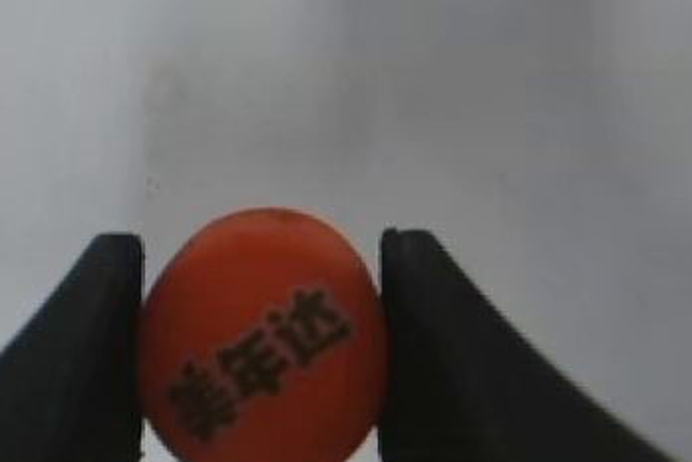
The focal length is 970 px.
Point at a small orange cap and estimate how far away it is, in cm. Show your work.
Location: (265, 351)
Endpoints: (140, 350), (384, 350)
Span in the image = 384 - 140 = 244 px
Real span: about 2.6 cm
Depth = focal length * real span / span in the image = 970 * 2.6 / 244 = 10.3 cm
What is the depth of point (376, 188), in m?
0.14
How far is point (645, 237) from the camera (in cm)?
14.0
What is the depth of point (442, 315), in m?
0.10
